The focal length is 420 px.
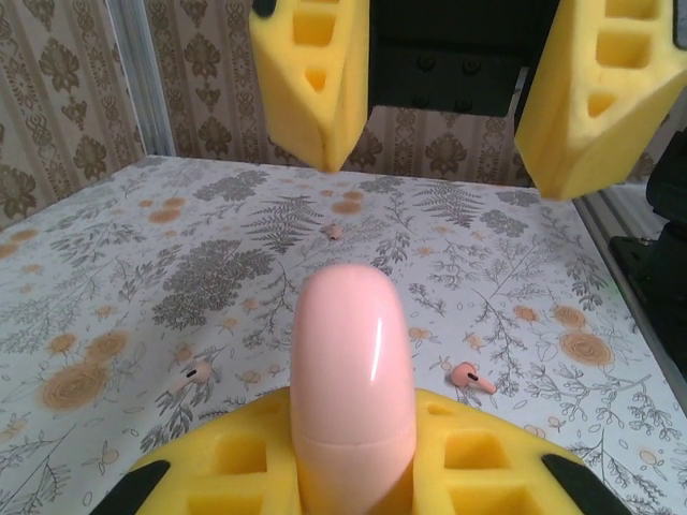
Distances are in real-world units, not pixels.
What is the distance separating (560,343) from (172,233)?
1.421 ft

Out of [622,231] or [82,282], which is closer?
[82,282]

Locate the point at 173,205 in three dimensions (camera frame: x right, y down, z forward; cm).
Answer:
(-23.9, -7.3, 57.4)

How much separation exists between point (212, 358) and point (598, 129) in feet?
1.031

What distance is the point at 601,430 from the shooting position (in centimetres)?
27.7

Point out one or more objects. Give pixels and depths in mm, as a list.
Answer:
- pink charging case [352, 376]: 61 mm

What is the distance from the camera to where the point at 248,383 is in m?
0.311

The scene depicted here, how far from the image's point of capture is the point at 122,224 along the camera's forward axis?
52.3 cm

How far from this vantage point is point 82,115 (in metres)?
0.648

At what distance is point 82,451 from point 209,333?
0.121 metres

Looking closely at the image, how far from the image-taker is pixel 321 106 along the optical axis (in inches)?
3.52

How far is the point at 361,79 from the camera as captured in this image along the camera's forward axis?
12.2 cm

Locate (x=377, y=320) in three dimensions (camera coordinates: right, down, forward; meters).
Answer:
(0.005, 0.010, 0.067)

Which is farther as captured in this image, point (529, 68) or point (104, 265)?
point (104, 265)

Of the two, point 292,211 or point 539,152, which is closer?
point 539,152

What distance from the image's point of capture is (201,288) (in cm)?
41.2

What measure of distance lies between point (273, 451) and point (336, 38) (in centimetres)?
8.6

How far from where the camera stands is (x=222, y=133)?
0.775 metres
